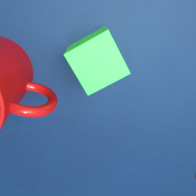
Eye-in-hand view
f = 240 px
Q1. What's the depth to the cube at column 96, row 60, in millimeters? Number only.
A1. 226

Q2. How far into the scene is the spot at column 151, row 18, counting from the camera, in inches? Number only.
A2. 10.2

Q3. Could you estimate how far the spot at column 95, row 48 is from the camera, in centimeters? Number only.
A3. 22.2

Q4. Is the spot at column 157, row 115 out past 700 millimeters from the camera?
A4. no

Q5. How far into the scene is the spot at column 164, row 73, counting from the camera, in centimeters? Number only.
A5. 28.2

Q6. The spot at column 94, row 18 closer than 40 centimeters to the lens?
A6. yes

